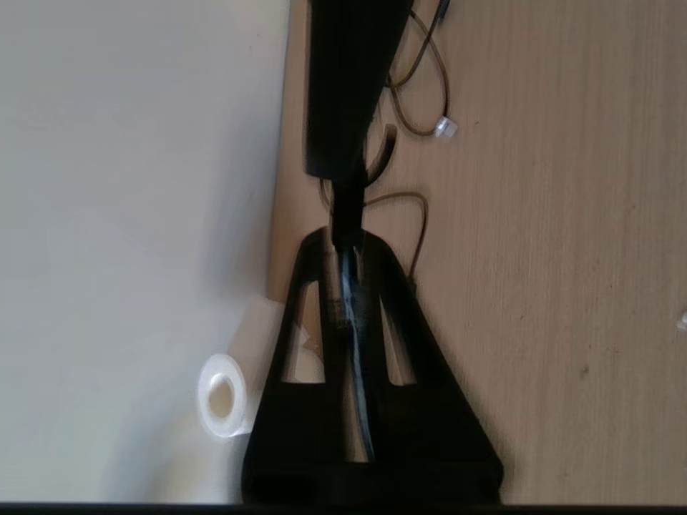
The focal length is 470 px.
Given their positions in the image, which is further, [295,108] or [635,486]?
[295,108]

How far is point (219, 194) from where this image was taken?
494mm

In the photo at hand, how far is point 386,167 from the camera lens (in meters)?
0.447

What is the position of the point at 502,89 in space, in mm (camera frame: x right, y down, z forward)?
(123, -131, 376)

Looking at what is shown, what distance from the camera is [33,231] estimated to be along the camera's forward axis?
36.8 cm

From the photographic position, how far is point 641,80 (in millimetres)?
312

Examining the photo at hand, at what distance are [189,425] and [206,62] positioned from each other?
38.2 centimetres

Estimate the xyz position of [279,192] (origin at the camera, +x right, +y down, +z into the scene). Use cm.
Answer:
(-7.6, -7.7, 54.5)

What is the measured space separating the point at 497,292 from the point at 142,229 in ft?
1.054

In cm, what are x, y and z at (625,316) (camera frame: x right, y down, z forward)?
(17.5, 3.7, 30.3)

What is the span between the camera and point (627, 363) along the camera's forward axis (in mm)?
300

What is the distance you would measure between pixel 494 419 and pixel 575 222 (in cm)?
15.2

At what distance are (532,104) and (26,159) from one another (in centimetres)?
40.3

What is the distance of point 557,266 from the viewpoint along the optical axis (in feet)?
1.096

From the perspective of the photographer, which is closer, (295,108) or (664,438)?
(664,438)

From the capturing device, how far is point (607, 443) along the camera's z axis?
0.303 m

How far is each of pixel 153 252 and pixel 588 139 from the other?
1.232ft

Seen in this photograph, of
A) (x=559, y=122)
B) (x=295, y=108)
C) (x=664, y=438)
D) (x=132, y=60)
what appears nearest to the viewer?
(x=664, y=438)

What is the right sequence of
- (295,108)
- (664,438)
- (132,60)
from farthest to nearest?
(295,108) > (132,60) > (664,438)

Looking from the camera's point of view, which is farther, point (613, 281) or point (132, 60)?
point (132, 60)

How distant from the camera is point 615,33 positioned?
32.5 cm

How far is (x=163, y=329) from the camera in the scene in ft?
1.470

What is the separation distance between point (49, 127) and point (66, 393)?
231 millimetres
